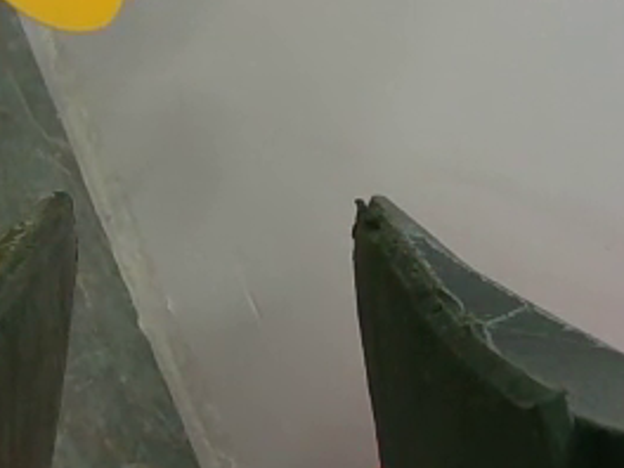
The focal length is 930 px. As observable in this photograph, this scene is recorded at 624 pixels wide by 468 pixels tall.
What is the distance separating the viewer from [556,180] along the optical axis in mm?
508

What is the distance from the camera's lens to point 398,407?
115mm

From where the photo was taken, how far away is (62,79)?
0.67 m

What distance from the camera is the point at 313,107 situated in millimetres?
574

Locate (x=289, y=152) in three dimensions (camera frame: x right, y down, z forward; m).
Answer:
(-0.015, -0.053, 0.588)

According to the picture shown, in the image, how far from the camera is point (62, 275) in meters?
0.13

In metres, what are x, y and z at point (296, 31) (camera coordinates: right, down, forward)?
(-0.010, -0.127, 0.572)

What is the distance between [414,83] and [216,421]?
27.4cm

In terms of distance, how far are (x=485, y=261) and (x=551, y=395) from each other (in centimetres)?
46.7

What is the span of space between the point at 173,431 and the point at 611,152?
0.35 meters

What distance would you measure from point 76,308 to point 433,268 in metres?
0.54

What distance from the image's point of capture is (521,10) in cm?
50.1

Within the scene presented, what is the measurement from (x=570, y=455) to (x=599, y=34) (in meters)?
0.46

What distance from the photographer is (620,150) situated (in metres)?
0.49

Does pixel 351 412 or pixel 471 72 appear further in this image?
pixel 351 412

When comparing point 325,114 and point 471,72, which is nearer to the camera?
point 471,72

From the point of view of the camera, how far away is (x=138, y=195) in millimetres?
655

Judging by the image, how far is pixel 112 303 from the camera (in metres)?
0.65

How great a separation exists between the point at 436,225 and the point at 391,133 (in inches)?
2.34

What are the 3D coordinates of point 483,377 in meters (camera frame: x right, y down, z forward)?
(0.014, 0.012, 0.081)
